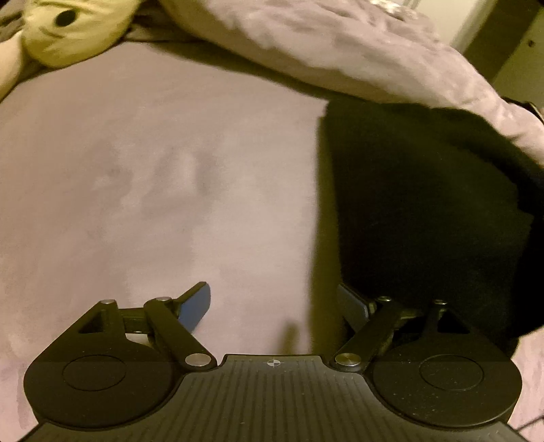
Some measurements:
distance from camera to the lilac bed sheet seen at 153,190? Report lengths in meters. Depth: 0.223m.
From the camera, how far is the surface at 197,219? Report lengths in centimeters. Maybe 22.0cm.
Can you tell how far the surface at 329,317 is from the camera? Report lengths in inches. I'd estimate 8.1in.
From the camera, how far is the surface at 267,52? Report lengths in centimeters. About 32.0cm from the camera.
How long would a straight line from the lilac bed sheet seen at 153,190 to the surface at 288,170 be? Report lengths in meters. That's roughly 0.143m.
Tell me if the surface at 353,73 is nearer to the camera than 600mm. yes
